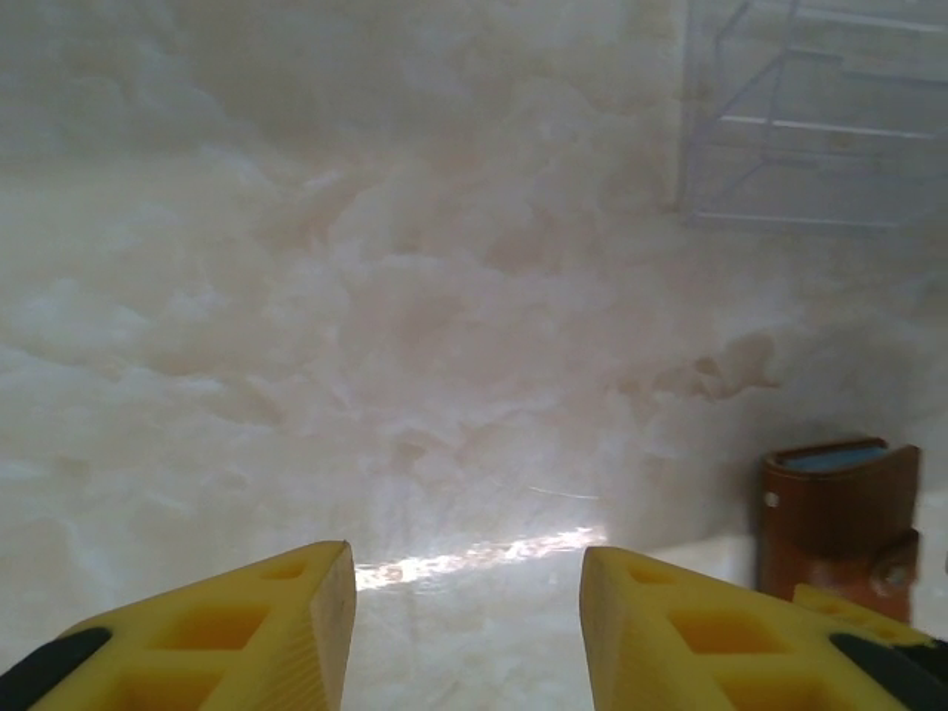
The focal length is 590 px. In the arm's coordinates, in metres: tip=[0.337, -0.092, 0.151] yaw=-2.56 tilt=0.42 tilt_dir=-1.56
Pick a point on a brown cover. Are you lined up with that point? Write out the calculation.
Brown cover: at (837, 532)
Going straight down, the gripper lands at: (384, 410)
Gap right in the picture ≈ 0.188 m
Gap up in the picture ≈ -0.054 m
Picture right, in the arm's axes = (cos(yaw), sin(yaw)) = (cos(-2.56), sin(-2.56)) = (-0.836, -0.549)
Picture up, in the arm's axes = (-sin(yaw), cos(yaw)) = (0.549, -0.836)
Move = gap right · picture right + gap up · picture up = 0.188 · (-0.836, -0.549) + (-0.054) · (0.549, -0.836) = (-0.187, -0.058) m
Target = tip + move = (0.337, -0.092) + (-0.187, -0.058) = (0.150, -0.150) m
Length of the move = √((-0.187)² + (-0.058)²) = 0.196 m
Lined up (within 0.02 m)? 0.196 ≥ 0.02, so no
